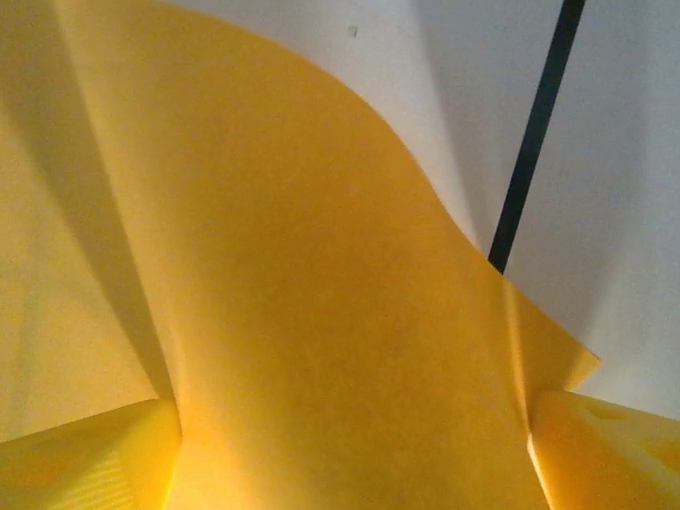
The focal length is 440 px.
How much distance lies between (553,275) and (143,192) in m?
0.088

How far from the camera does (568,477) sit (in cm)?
7.9

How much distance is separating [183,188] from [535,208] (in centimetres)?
7.2

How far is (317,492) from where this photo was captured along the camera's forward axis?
0.098 m

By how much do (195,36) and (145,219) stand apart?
39 millimetres

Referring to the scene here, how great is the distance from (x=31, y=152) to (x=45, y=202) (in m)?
0.011

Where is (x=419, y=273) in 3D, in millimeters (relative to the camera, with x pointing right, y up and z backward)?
(16, -4, -89)

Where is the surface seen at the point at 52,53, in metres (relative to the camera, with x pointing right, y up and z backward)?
(-0.062, 0.043, -0.094)

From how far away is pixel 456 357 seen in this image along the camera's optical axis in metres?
0.090

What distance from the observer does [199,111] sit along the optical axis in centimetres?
9.0

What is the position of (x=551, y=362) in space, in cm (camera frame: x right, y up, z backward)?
(4.4, -2.2, -9.0)

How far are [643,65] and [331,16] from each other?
6.0 centimetres

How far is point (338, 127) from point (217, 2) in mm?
36

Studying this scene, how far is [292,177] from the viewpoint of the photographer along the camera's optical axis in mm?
89

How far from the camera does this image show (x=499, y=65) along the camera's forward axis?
3.33 inches

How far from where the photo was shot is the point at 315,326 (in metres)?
0.093

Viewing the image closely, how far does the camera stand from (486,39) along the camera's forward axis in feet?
0.277

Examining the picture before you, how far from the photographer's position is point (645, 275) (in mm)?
87
